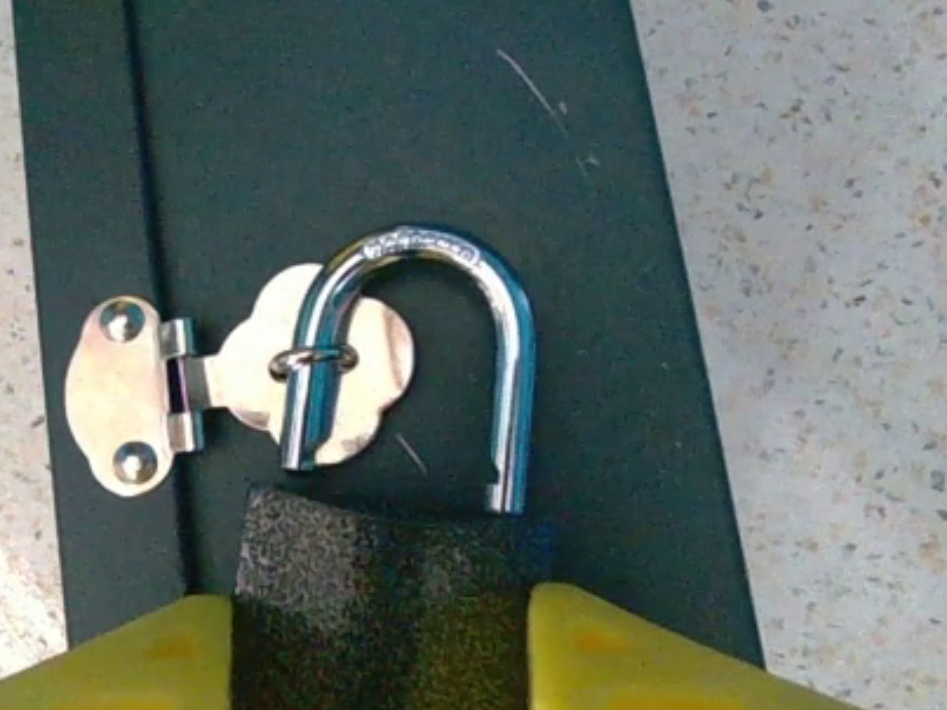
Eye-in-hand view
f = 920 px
Q: Should the camera pan right to bring the silver hasp to the centre of the shot?
[A] no [B] yes
A: A
Q: After a left-right flip of the image, is the silver hasp to the left or right of the padlock?
[A] right [B] left
A: A
Q: Which way do you tap the padlock, left or right in this view, to open the gap between it and the silver shackle?
[A] right [B] left
A: B
